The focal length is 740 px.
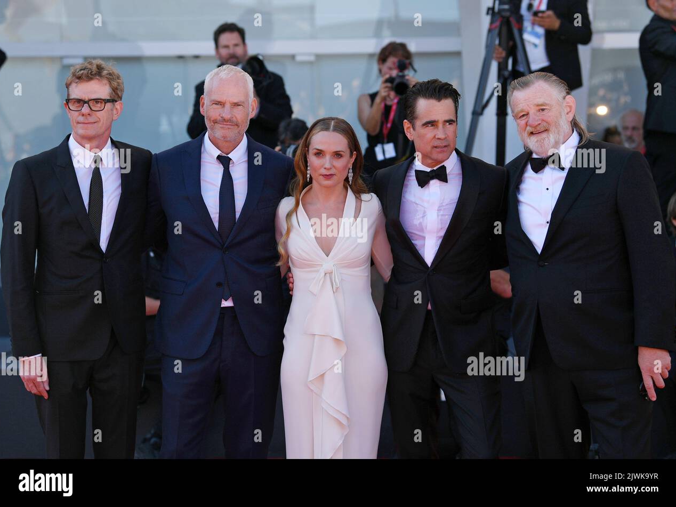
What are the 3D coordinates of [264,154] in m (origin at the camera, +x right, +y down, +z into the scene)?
(-0.31, -0.42, 3.14)

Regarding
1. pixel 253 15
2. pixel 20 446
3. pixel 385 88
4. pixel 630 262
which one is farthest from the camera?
pixel 253 15

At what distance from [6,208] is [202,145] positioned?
82 centimetres

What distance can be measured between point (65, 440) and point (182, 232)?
96 centimetres

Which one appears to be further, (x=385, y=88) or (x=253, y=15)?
(x=253, y=15)

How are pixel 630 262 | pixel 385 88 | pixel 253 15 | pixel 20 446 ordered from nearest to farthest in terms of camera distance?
pixel 630 262, pixel 20 446, pixel 385 88, pixel 253 15

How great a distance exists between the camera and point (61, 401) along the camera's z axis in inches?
117

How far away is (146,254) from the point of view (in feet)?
13.2

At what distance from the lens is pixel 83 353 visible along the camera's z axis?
9.73 ft

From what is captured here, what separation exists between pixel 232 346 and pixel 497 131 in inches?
95.2

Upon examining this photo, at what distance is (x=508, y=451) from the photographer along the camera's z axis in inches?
149

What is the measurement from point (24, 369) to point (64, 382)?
160mm

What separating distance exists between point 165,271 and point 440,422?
5.78 ft

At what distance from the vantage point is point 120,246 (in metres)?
3.01

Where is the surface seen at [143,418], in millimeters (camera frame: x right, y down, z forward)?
(-1062, 898, 4044)

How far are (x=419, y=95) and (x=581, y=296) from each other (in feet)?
3.36

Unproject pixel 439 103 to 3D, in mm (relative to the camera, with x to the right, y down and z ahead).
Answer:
(406, -602, 2968)

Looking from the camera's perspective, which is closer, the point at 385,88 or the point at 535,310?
the point at 535,310

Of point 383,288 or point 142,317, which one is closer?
point 142,317

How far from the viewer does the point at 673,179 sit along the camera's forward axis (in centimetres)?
476

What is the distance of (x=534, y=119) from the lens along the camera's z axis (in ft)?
9.48

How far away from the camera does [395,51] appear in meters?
4.70

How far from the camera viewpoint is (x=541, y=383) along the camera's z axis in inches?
114
